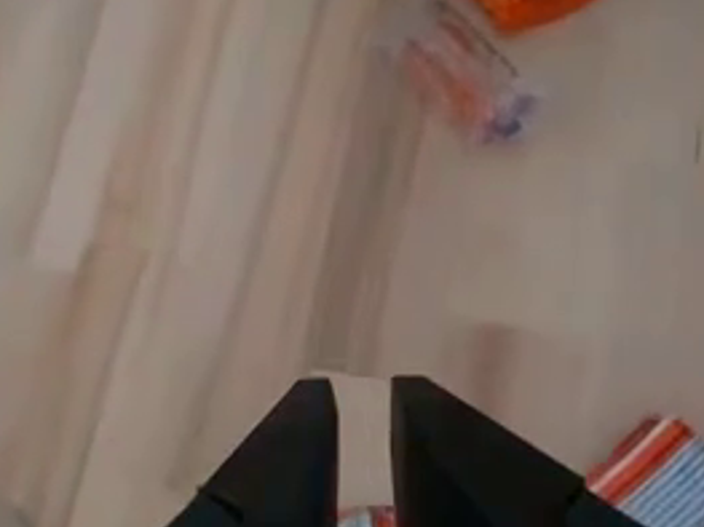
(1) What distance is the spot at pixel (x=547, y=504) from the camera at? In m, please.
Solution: About 0.072m
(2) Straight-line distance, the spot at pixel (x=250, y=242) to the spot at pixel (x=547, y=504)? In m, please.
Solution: About 0.250m
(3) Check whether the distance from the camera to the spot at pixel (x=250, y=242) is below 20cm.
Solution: No
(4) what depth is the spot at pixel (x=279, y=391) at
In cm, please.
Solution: About 29.6cm
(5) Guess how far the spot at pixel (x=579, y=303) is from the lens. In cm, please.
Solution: About 29.0cm
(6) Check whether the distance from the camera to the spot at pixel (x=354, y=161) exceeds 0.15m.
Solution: Yes
